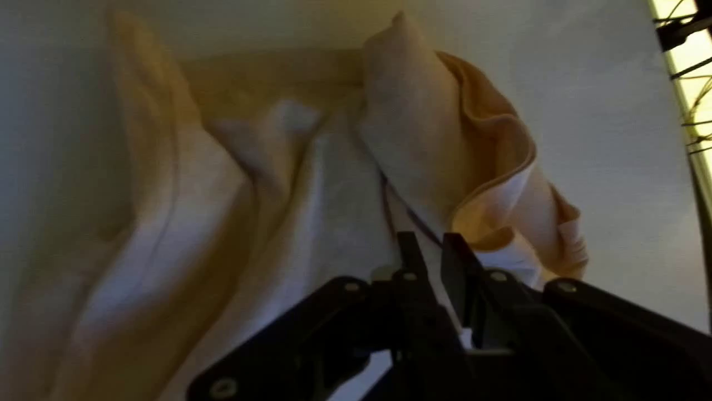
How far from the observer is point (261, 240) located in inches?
7.43

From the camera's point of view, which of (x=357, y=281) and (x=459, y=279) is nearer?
(x=357, y=281)

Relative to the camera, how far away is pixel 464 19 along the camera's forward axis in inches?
10.79

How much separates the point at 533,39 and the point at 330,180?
0.662 feet

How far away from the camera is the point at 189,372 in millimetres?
160

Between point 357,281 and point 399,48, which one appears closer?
point 357,281

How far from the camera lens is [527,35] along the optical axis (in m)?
0.296

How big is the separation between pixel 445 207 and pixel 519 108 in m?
0.135

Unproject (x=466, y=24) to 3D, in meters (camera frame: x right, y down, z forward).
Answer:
(0.073, -0.120, 0.275)

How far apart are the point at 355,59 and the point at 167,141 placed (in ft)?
0.402

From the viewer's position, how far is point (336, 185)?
203mm

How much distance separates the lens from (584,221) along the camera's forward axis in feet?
1.005

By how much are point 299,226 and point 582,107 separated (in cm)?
24.9

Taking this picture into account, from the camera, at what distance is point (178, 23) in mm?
205

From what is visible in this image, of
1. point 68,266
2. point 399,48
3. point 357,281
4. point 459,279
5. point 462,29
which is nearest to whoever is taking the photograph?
point 357,281

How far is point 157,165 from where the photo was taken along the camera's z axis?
15.8 centimetres

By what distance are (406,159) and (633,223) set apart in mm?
238

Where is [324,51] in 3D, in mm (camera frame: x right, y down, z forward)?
(-19, -86, 233)

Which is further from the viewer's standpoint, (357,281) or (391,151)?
(391,151)

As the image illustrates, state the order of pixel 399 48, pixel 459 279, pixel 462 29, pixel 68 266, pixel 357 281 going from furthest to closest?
pixel 462 29 → pixel 399 48 → pixel 68 266 → pixel 459 279 → pixel 357 281

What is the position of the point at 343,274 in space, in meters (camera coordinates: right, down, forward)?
(-0.007, 0.035, 0.197)

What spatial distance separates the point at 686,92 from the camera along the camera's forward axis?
0.360 metres

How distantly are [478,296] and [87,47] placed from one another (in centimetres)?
20.1
